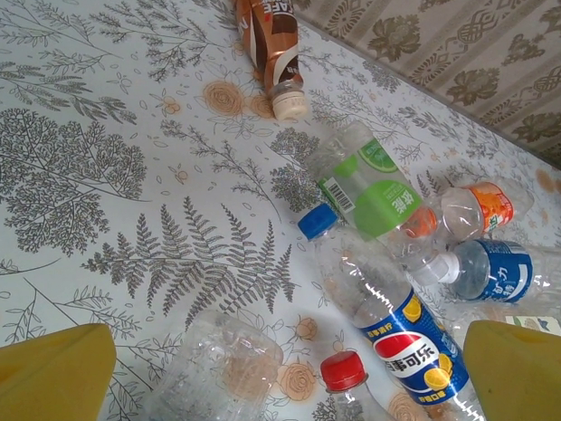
In this picture, how far from the camera is the Pepsi bottle seen at x=402, y=332? In inches, please.
Answer: roughly 10.2 inches
how far away is the green-labelled bottle seen at x=374, y=187 from the camera in this shot
In inches, please.
Answer: roughly 11.7 inches
how far away is the brown coffee bottle seen at x=269, y=37 from the camera in this shot
In inches, please.
Answer: roughly 12.8 inches
The spot at pixel x=307, y=230 is how far from the camera? In inches, please.
Answer: roughly 11.1 inches
